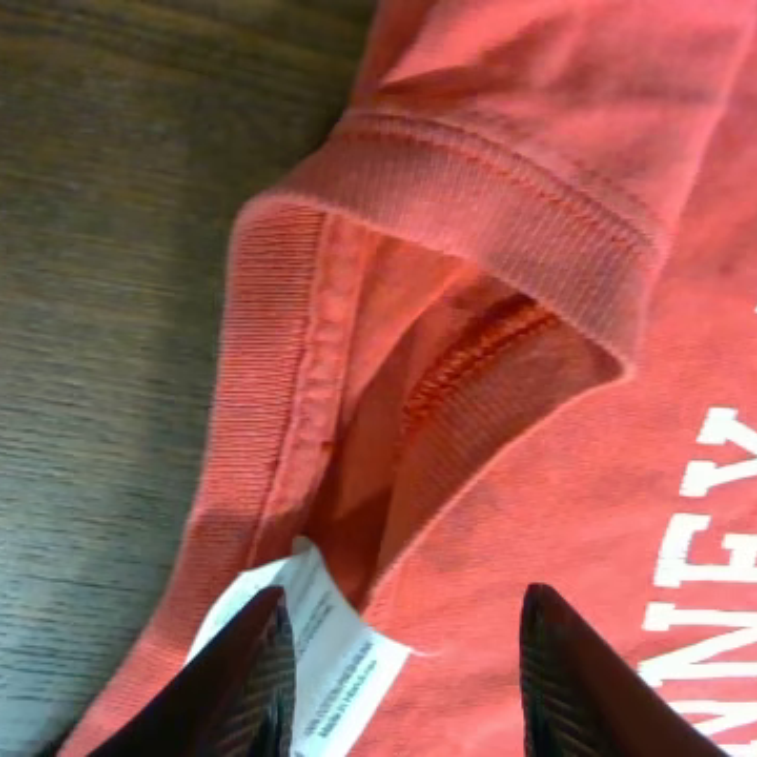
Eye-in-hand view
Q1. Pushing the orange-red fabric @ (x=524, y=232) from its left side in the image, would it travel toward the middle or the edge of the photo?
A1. The edge.

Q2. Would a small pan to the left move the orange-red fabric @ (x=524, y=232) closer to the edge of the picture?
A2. Yes.

